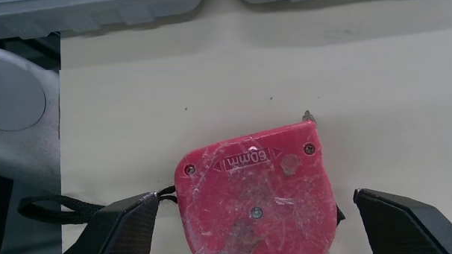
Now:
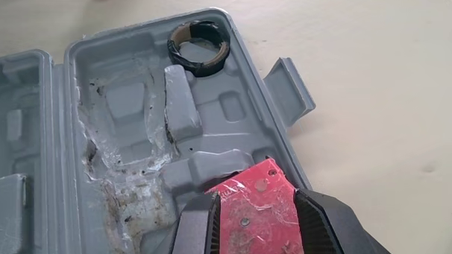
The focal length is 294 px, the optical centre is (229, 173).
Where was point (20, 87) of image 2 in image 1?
out of view
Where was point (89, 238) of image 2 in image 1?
out of view
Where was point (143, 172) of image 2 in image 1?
out of view
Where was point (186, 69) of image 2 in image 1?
out of view
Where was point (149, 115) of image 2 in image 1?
out of view
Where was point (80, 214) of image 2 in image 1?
out of view
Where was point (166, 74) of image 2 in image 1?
out of view
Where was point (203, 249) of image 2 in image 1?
on the gripper
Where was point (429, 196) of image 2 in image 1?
out of view
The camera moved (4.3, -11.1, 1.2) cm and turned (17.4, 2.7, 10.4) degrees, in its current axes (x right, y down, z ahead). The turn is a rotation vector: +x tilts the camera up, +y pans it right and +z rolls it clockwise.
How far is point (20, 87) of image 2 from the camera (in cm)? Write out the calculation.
Same point in image 1: out of view, so can't triangulate
Estimated depth ≈ 20.8 cm
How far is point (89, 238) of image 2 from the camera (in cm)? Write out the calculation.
Same point in image 1: out of view, so can't triangulate
Estimated depth ≈ 15.2 cm
